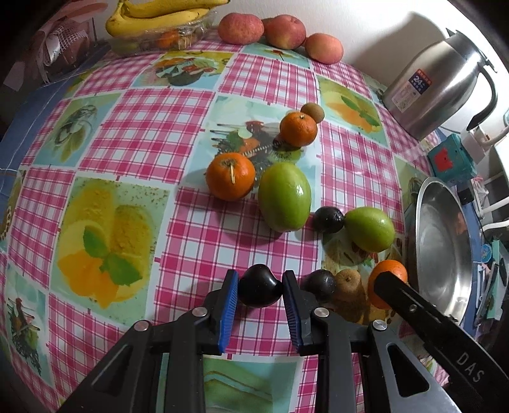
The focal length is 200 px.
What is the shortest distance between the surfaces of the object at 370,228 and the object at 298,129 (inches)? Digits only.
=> 2.8
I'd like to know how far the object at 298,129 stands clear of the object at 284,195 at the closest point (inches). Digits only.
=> 1.7
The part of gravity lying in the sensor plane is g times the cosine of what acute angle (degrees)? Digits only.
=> 68
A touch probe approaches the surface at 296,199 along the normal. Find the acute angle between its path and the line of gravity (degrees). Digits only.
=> 16
